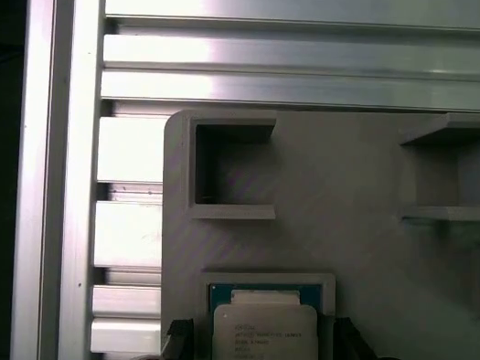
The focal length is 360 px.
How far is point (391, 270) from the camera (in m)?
0.16
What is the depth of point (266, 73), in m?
0.17
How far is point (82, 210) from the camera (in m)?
0.17
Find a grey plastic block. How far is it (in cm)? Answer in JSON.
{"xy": [472, 158], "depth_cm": 15.4}
